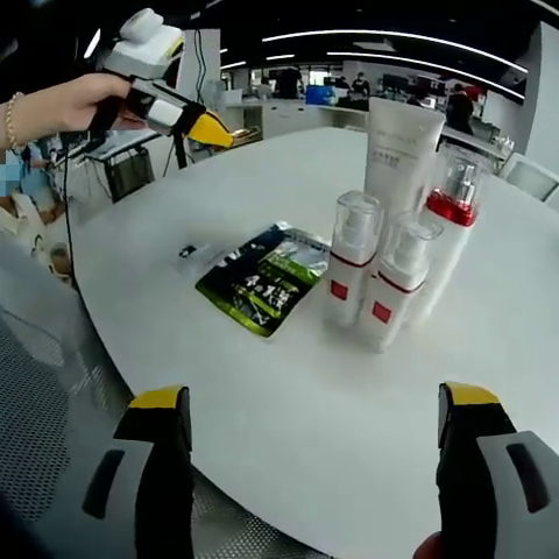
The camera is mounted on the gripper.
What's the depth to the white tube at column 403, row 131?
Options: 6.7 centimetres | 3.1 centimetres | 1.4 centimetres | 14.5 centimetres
14.5 centimetres
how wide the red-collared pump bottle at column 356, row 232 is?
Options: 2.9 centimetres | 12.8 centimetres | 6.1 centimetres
2.9 centimetres
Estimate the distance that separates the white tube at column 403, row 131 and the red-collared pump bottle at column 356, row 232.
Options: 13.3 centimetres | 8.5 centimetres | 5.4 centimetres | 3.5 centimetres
8.5 centimetres
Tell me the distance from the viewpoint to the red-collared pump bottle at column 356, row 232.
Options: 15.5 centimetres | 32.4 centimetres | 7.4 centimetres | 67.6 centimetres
15.5 centimetres
